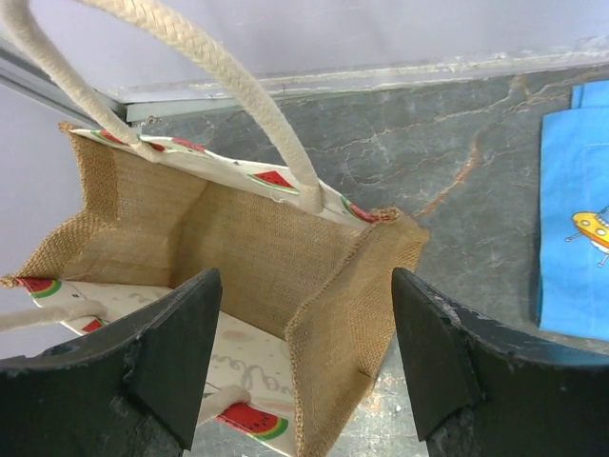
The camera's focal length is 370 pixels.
Which side would I find the blue patterned cloth at (574, 192) on relative to my fingers, left or right?
Right.
The watermelon-printed bag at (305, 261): nearer than 270 millimetres to the end effector's fingertips?
Yes.
How much does the wrist need to advance for the fingertips to be even with the handle at (166, 24) (mm)? Roughly is fine.
Approx. 27 millimetres.
Looking at the image, how far left or right of the fingertips is the handle at (166, 24) (mm)? Roughly is fine.
37 millimetres to the left.
